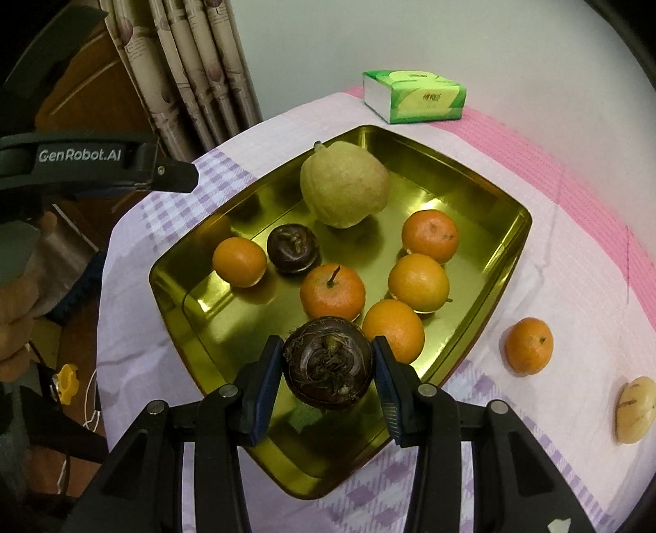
Could you estimate how far the tray at (472, 340) is from the camera, in cm? Roughly is fine. If it isn't there, say 'not visible'.

The distance between the lens and the tray at (472, 340) is 11 centimetres.

Is the pear less than 7.3 centimetres away from where the picture was taken? If it isn't there, say 'not visible'.

no

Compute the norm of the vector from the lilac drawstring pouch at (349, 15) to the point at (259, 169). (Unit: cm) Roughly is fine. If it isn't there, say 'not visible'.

not visible

From the camera, how far is the point at (178, 166), in cm? Roughly is fine.

In camera coordinates, the point at (178, 166) has a depth of 12 centimetres.

